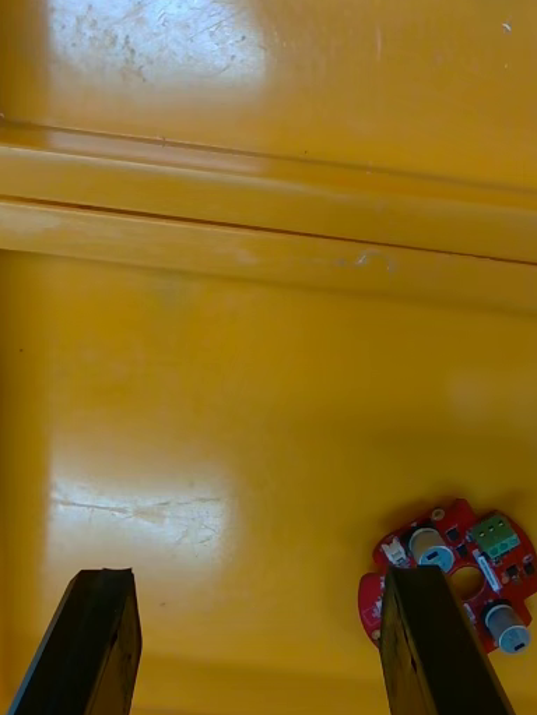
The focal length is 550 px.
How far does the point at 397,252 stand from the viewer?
16.1cm

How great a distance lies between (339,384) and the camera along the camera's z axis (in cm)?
24.7

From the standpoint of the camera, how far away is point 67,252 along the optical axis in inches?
6.53

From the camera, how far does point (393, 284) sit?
0.543ft

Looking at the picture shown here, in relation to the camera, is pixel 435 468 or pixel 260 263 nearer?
pixel 260 263

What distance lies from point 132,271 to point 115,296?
0.014 meters

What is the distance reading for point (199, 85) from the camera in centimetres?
20.6

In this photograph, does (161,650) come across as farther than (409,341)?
Yes

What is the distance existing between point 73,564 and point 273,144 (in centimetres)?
23.1

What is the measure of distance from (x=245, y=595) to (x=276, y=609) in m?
0.018

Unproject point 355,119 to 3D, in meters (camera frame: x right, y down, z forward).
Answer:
(0.034, -0.093, 0.208)

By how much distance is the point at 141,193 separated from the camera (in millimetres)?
158

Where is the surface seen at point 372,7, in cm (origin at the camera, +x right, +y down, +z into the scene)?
(3.8, -12.9, 19.4)

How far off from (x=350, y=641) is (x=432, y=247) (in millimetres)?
229

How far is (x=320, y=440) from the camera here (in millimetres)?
257

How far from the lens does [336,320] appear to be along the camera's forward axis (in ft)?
0.774

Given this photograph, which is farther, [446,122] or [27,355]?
[27,355]
